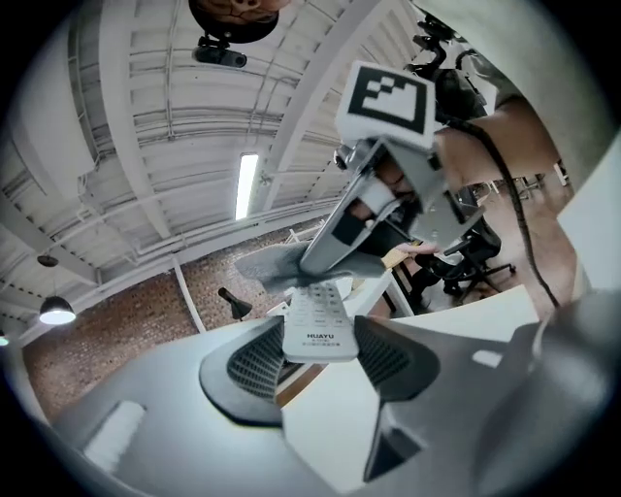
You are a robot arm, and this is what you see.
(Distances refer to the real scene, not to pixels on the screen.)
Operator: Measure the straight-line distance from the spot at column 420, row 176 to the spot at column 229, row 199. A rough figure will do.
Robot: roughly 290 centimetres
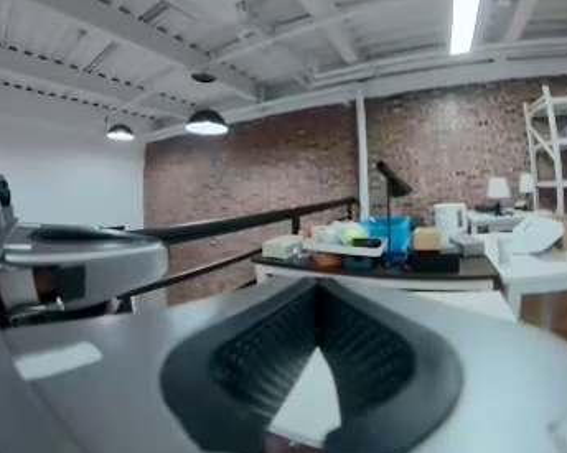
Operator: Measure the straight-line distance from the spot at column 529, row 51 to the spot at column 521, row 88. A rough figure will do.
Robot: roughly 45 centimetres
